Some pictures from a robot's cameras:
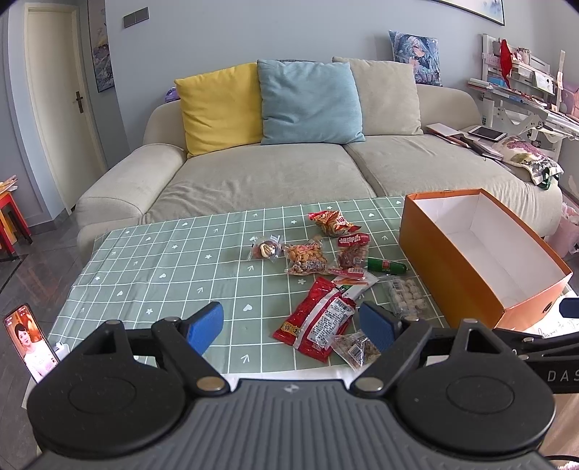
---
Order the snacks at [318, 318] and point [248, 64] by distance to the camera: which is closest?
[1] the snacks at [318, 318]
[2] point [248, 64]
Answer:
1
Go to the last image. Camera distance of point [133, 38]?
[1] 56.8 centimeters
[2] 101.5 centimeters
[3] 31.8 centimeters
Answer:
2
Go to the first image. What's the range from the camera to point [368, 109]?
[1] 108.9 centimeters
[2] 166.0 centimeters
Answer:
1
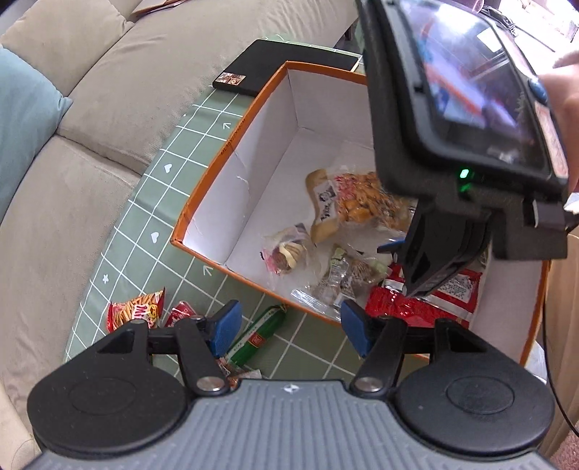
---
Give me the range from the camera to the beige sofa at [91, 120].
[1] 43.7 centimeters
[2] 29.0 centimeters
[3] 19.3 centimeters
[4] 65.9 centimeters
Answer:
1
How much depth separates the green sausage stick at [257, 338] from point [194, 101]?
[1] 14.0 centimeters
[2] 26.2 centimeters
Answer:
1
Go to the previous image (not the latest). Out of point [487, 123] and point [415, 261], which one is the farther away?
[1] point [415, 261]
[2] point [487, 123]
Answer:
2
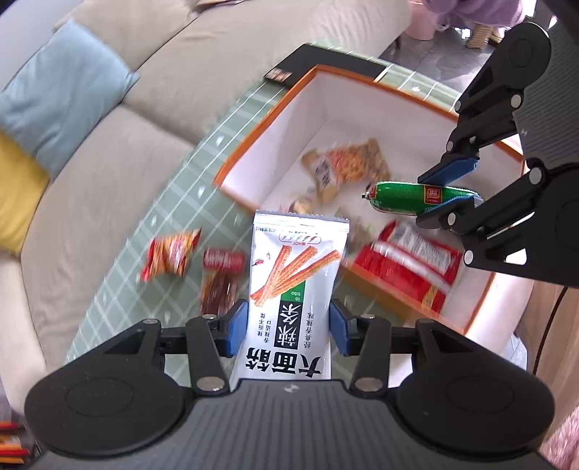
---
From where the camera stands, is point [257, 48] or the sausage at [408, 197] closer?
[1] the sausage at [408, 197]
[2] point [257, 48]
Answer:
1
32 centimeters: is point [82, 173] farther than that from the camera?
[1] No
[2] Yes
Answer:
2
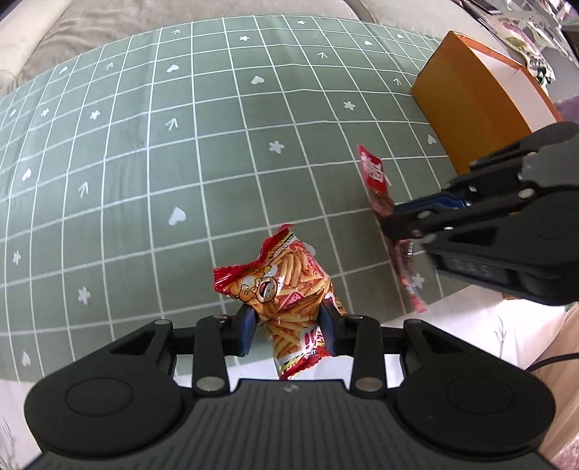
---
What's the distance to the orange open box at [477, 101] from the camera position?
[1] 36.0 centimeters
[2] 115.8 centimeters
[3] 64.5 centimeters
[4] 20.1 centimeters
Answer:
4
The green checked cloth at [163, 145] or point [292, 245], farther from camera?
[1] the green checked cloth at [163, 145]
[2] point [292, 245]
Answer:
1
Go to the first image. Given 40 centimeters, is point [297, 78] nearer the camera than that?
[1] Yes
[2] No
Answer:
2
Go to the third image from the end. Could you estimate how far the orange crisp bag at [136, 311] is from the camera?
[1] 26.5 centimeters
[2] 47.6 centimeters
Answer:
1
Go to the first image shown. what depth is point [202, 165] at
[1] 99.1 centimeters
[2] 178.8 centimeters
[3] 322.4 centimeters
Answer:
1
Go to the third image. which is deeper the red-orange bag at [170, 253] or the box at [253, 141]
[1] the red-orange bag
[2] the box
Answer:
1
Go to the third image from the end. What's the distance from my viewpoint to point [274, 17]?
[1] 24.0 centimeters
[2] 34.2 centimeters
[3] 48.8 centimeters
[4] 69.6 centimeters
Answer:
3
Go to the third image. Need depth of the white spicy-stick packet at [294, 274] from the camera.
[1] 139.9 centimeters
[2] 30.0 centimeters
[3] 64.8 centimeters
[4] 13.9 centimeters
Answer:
4
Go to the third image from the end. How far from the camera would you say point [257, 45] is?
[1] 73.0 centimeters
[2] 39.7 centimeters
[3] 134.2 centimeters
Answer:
2
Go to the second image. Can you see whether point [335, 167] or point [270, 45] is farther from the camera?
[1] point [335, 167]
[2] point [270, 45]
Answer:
2
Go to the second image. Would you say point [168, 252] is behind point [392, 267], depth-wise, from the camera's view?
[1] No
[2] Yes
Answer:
2
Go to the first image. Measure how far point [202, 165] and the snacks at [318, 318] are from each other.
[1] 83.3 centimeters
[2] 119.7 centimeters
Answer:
1
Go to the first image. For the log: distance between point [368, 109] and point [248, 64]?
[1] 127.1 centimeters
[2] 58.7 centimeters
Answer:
2
